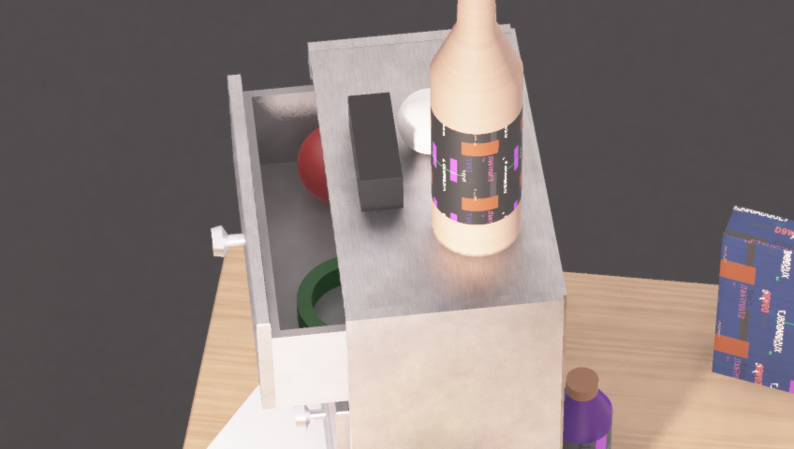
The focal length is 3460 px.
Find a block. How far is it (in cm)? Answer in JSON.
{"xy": [375, 152], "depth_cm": 294.8}
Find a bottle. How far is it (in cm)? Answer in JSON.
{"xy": [585, 412], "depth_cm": 315.4}
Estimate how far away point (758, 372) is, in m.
3.31
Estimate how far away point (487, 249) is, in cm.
291.2
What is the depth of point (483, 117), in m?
2.79
